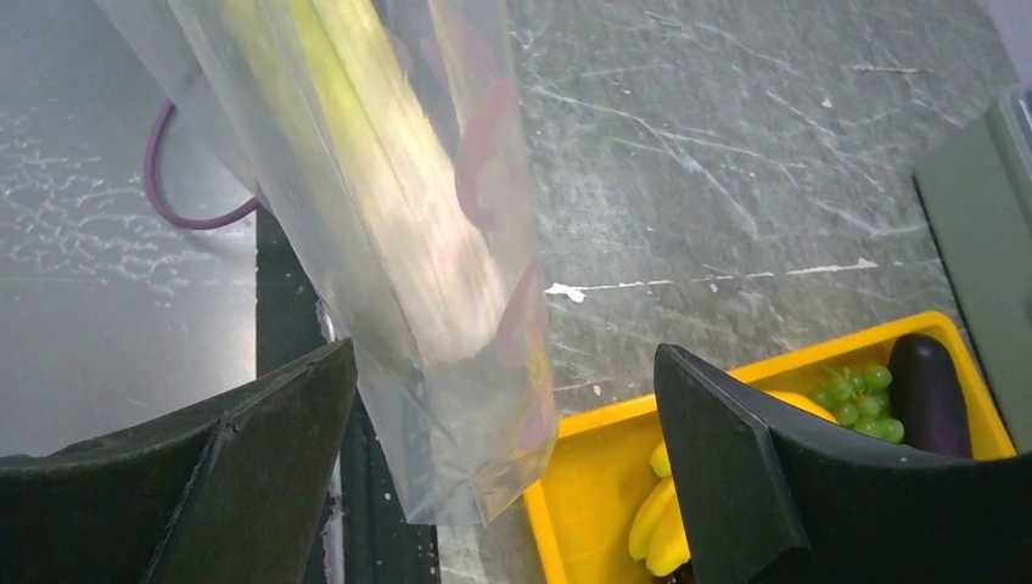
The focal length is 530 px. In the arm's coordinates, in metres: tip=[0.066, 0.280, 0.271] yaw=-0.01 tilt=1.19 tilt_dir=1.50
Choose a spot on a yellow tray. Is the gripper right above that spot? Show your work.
Yellow tray: at (585, 498)
Spot straight below the gripper: (467, 422)
Offset right in the picture ≈ 0.091 m
Offset up in the picture ≈ -0.053 m
Picture right, in the arm's axes = (cos(yaw), sin(yaw)) = (cos(-0.01), sin(-0.01)) = (1.000, -0.010)
Picture up, in the arm's axes = (-sin(yaw), cos(yaw)) = (0.010, 1.000)
Move = offset right × picture right + offset up × picture up = 0.091 × (1.000, -0.010) + (-0.053) × (0.010, 1.000) = (0.090, -0.054) m
New position = tip + move = (0.066, 0.280) + (0.090, -0.054) = (0.156, 0.226) m
Length of the move = √(0.090² + (-0.054)²) = 0.105 m
Lined up (within 0.02 m)? 0.105 ≥ 0.02, so no
